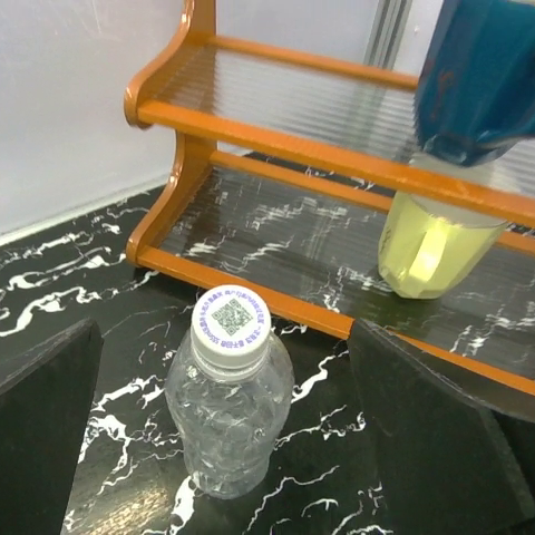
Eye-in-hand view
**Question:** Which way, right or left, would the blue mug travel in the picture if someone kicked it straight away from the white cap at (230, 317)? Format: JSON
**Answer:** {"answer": "right"}

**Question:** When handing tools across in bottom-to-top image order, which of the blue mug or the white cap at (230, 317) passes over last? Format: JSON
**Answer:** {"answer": "the blue mug"}

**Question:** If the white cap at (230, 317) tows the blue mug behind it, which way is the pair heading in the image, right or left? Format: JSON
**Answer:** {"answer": "left"}

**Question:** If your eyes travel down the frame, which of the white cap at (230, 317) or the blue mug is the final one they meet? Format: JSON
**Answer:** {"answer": "the white cap"}

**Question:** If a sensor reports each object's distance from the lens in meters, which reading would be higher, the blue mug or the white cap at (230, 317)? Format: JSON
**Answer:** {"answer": "the blue mug"}

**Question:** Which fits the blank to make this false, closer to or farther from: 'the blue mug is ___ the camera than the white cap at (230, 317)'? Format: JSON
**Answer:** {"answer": "closer to"}

